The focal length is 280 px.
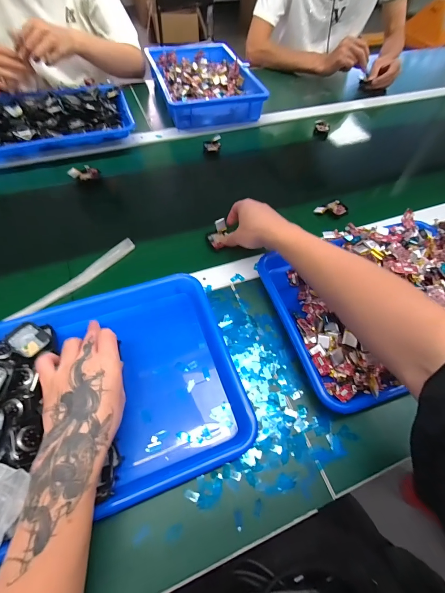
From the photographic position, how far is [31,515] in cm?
22.6

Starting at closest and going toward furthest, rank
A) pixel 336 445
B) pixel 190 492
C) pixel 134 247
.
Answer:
1. pixel 190 492
2. pixel 336 445
3. pixel 134 247

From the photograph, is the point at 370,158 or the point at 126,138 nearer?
the point at 126,138

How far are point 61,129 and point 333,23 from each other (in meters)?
0.93

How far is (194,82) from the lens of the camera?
0.75 metres

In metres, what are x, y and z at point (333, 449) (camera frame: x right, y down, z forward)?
(0.132, 0.181, 0.337)

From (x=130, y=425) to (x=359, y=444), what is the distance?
0.28 meters

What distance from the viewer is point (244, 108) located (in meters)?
0.68

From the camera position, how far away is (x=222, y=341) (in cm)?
37.2

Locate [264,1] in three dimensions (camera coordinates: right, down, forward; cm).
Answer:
(12.5, -88.2, 84.9)

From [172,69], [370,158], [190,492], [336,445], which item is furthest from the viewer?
[370,158]

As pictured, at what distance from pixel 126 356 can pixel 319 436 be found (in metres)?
0.26

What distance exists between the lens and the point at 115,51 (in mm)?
703

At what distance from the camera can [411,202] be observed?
122.3 centimetres

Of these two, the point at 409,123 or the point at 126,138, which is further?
the point at 409,123

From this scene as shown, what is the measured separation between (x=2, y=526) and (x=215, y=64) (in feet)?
3.54

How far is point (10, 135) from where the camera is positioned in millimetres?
595

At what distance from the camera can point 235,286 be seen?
0.45 m

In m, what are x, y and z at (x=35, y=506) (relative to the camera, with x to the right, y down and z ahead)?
(-0.150, 0.168, 0.228)

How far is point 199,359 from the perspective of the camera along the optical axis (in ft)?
1.25

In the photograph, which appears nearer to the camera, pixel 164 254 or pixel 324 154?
pixel 164 254

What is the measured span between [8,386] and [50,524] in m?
0.16

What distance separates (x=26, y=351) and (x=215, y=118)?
0.64m
